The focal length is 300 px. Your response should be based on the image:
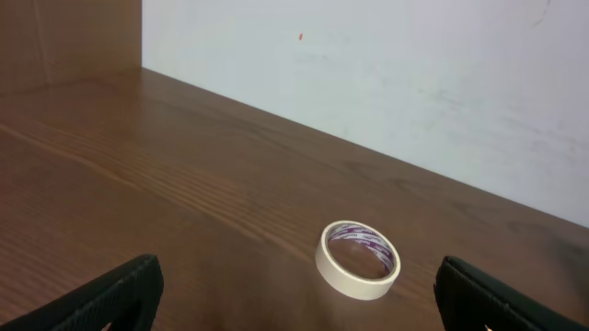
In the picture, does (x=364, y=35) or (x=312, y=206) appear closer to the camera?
(x=312, y=206)

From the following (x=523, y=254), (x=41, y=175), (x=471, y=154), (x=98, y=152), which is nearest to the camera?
(x=41, y=175)

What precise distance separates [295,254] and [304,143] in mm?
273

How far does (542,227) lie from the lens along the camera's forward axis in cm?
52.4

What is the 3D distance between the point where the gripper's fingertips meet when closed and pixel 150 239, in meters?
0.254

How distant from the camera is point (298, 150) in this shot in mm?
539

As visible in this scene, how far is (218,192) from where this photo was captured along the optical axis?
0.387 m

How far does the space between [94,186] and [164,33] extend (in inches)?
17.21

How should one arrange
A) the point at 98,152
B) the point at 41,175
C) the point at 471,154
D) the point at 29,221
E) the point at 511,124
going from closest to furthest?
1. the point at 29,221
2. the point at 41,175
3. the point at 98,152
4. the point at 511,124
5. the point at 471,154

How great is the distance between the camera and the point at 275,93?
24.81 inches

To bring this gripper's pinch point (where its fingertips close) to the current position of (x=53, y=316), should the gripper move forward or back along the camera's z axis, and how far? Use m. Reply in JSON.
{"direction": "back", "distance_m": 0.037}

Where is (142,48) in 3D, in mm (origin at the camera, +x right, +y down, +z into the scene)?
(-350, -267, 672)

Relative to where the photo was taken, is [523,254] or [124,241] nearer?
[124,241]

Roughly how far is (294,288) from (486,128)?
0.470m

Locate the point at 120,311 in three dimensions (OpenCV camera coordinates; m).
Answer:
(-0.045, 0.037, 0.075)

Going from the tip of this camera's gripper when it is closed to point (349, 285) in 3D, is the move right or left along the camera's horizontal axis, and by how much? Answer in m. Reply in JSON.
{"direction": "right", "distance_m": 0.053}

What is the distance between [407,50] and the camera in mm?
525

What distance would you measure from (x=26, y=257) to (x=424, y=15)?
60.5 centimetres

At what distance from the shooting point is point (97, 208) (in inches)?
12.44

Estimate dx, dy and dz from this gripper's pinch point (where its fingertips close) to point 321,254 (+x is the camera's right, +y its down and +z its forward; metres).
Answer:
(0.027, 0.059, 0.219)

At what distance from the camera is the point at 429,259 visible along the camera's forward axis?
0.378 meters

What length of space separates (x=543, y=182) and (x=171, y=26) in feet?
2.640

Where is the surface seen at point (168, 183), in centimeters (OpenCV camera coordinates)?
(-16.2, 2.2, 37.7)

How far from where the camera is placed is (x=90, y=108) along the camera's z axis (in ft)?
1.583

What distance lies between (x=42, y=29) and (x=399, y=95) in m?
0.610

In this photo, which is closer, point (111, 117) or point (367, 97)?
point (111, 117)

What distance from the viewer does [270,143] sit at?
533mm
